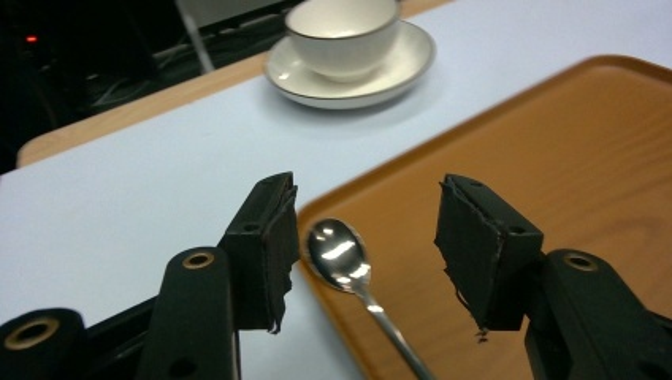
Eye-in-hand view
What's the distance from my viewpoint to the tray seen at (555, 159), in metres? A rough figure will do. 0.27 metres
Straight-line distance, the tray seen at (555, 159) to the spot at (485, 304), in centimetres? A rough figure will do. 24 centimetres
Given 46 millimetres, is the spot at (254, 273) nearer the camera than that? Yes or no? No
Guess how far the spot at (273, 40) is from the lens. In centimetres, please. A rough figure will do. 194 centimetres
